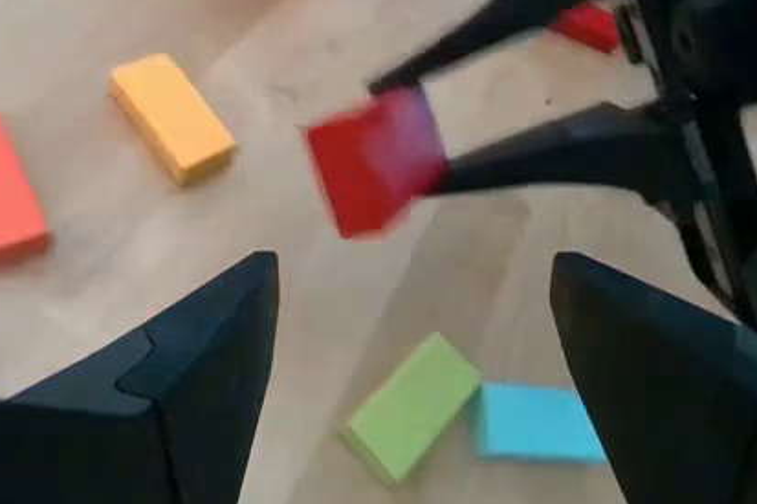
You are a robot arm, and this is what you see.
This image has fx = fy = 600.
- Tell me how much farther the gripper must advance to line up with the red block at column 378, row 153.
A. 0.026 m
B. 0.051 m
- B.
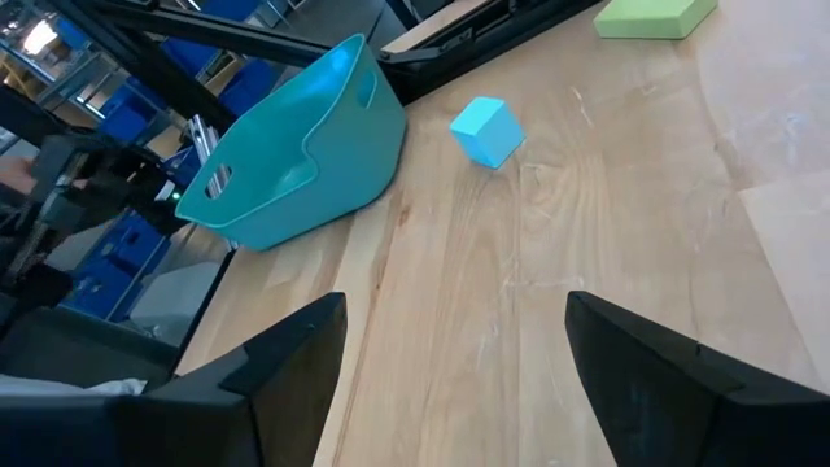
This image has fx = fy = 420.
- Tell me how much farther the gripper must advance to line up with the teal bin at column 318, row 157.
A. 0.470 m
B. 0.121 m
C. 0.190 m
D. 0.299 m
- C.
